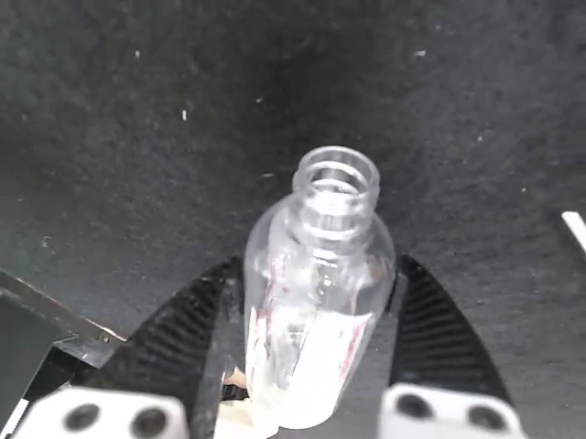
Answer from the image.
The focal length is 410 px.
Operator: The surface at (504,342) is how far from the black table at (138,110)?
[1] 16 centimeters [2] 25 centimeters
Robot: 1
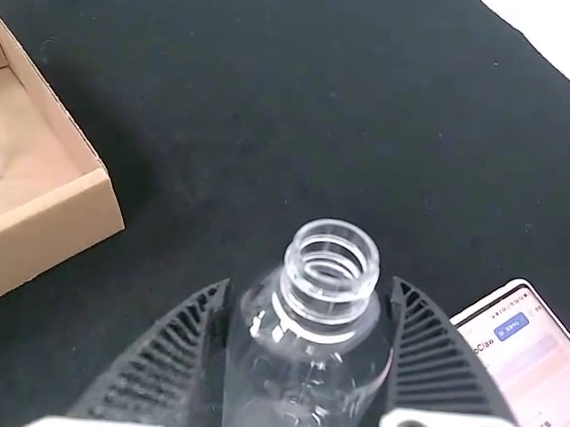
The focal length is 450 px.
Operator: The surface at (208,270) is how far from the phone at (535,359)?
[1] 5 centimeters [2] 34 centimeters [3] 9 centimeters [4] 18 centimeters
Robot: 4
